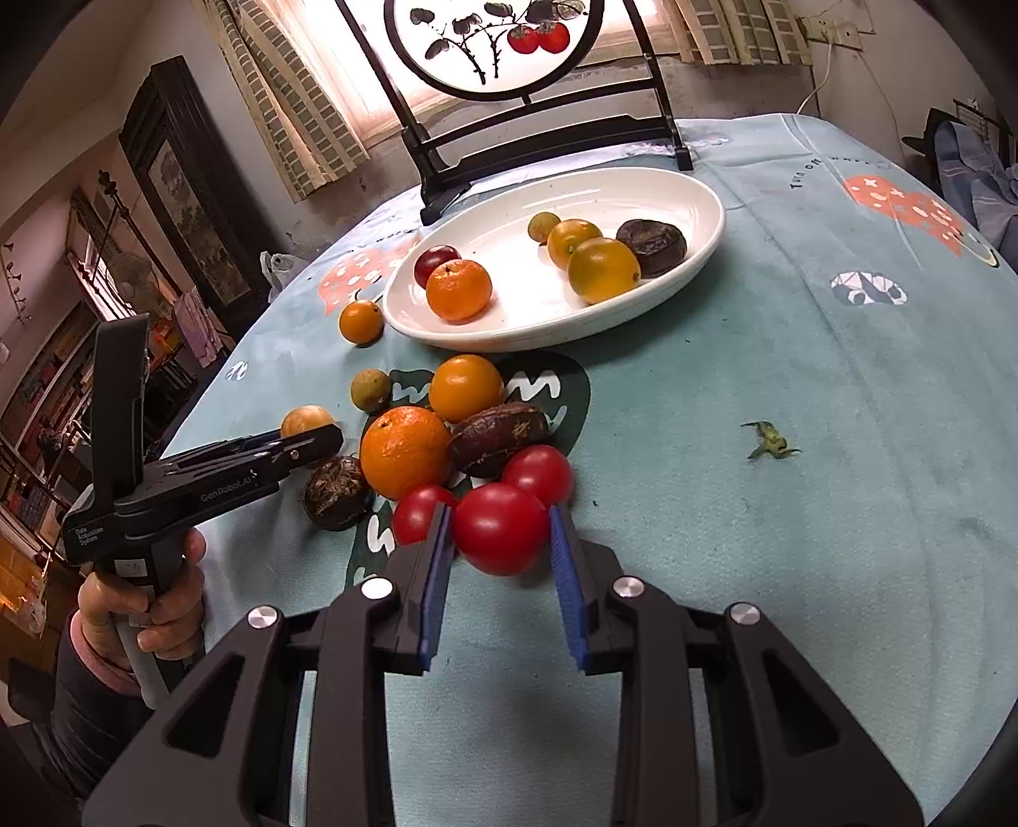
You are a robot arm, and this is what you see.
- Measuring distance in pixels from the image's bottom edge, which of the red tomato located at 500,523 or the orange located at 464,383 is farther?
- the orange
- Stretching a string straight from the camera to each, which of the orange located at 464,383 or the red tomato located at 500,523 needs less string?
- the red tomato
